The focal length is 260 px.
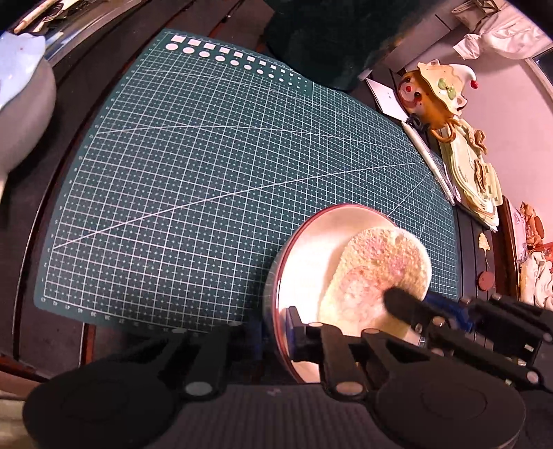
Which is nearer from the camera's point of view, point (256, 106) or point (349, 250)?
point (349, 250)

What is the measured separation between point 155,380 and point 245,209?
0.144 metres

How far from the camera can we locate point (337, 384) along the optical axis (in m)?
0.059

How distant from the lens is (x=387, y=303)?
0.146 m

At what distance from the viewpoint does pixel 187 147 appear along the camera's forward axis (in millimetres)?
174

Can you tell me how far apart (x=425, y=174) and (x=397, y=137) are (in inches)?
2.59

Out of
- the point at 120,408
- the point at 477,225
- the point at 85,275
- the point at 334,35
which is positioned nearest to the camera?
the point at 120,408

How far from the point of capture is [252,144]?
0.198 m

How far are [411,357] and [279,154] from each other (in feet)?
0.606

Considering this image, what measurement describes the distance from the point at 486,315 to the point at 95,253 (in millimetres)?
238

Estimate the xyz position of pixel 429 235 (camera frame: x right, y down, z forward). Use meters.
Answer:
(0.191, -0.020, 0.275)

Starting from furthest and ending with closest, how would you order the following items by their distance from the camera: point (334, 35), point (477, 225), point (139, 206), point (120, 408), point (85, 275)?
point (477, 225), point (334, 35), point (139, 206), point (85, 275), point (120, 408)

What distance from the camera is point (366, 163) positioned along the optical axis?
9.91 inches

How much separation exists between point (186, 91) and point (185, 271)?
0.156m

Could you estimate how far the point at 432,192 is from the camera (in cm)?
30.1

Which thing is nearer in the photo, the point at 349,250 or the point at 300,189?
the point at 349,250

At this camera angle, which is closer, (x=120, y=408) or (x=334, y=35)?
(x=120, y=408)

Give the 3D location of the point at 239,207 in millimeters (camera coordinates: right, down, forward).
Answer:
(-26, -32, 183)

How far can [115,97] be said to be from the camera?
0.153 m

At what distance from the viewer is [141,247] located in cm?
15.0

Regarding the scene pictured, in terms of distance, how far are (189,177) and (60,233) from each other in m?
0.102

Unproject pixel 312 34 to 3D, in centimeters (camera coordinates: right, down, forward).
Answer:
(4.0, -23.2, 19.7)

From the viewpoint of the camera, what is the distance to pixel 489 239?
1.256 feet
